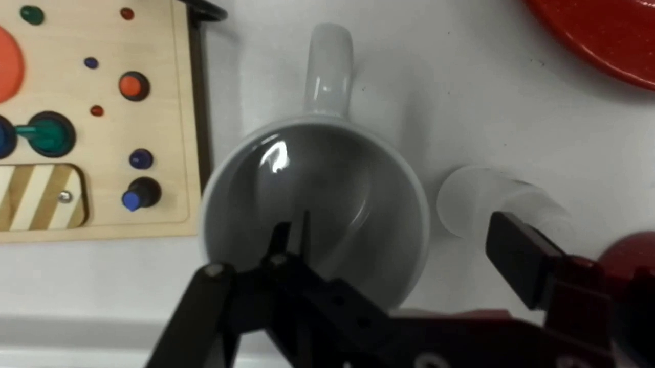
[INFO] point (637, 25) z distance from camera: 8.0 inches
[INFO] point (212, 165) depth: 8.6 inches
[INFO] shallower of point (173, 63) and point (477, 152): point (173, 63)
